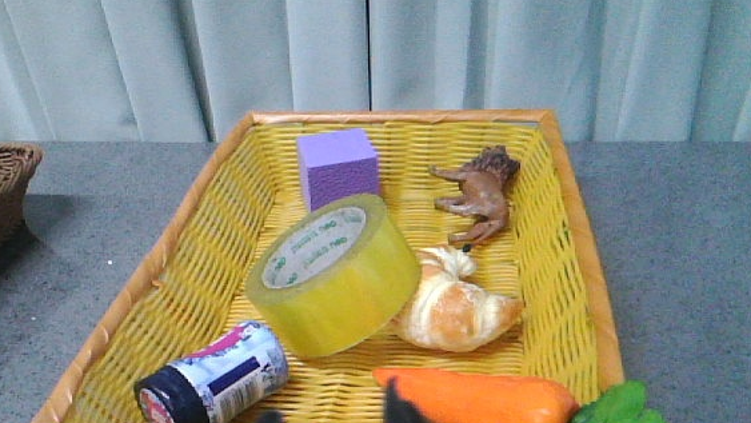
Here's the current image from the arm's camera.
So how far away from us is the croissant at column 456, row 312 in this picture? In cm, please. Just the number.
41.4
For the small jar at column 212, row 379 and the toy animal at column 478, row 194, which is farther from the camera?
toy animal
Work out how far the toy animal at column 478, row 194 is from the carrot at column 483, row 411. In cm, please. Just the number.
25.5
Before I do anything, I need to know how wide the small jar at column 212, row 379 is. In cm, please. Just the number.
4.3
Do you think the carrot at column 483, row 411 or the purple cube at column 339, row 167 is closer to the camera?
carrot
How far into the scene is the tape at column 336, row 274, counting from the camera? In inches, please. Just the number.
15.4
